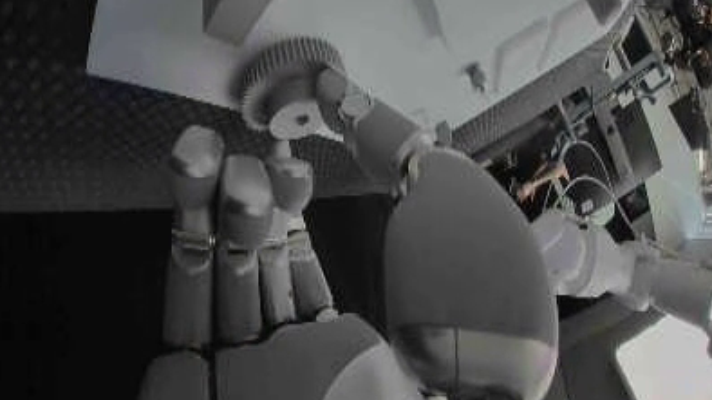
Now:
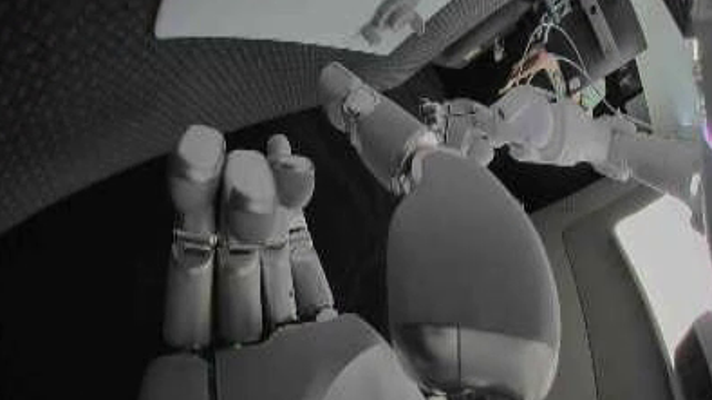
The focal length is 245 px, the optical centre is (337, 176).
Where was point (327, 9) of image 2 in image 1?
hidden
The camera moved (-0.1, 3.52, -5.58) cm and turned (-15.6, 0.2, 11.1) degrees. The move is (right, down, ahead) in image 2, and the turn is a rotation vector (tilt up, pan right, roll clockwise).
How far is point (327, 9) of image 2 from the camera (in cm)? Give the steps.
In image 1: hidden, so can't triangulate
Depth by eye ≈ 20.4 cm
